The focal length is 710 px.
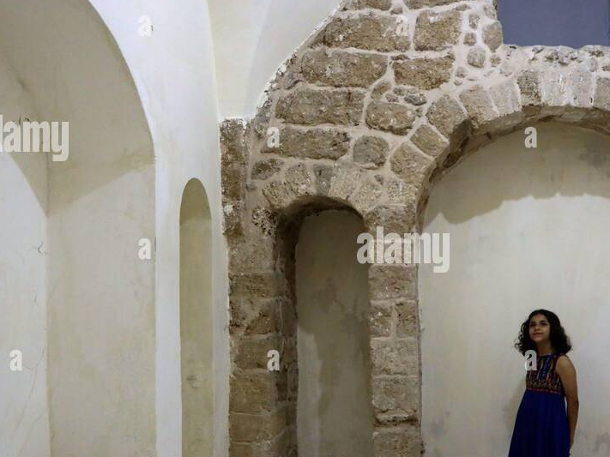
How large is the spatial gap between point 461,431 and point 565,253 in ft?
4.22

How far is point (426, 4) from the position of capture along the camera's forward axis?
4.04 meters

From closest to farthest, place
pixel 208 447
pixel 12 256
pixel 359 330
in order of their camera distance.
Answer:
pixel 12 256
pixel 208 447
pixel 359 330

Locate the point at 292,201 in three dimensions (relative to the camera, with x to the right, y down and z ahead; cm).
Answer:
(-6, -14, 404)

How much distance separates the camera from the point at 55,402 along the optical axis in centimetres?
306

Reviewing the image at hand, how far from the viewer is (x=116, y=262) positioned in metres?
3.05

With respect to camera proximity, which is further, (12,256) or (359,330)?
(359,330)

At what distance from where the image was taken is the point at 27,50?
286 cm

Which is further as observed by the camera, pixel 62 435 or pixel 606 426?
pixel 606 426

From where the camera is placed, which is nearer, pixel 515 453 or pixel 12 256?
pixel 12 256

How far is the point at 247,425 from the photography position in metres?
3.97

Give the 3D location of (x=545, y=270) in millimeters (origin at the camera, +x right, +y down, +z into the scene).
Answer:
(1476, 254, 4193)

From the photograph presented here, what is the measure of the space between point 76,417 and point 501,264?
2543 millimetres

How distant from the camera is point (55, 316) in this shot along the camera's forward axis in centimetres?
308

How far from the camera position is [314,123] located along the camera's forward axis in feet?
13.4

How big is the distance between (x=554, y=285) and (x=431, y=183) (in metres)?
0.99

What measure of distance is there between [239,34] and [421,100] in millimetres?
1063

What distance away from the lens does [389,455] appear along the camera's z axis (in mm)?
3767

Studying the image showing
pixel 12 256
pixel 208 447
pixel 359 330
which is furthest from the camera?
pixel 359 330

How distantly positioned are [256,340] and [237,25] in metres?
1.74

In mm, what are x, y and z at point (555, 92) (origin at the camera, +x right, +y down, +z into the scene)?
(1379, -755, 3818)

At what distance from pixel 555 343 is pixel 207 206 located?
2.03 metres

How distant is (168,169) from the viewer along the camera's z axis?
326 cm
